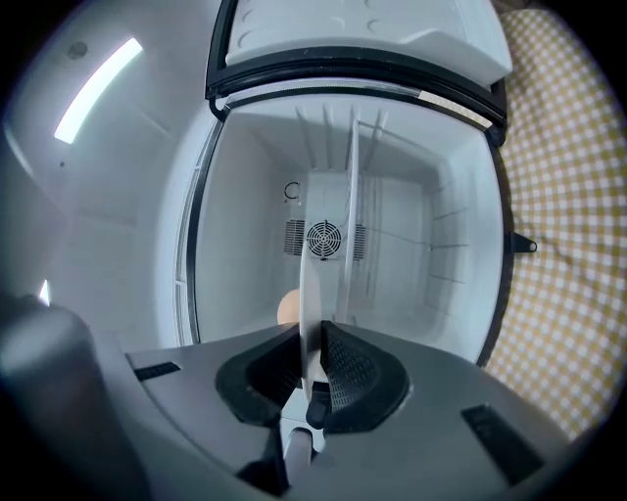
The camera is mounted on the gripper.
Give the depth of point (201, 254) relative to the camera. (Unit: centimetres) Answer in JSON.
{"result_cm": 17.7}

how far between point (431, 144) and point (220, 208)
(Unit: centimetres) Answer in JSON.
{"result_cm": 37.4}

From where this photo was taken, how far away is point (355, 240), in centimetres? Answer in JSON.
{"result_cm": 34.9}

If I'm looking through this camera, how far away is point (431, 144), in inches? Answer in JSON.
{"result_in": 7.4}

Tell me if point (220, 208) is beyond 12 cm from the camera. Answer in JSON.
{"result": true}

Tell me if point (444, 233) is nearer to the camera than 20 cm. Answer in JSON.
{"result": false}

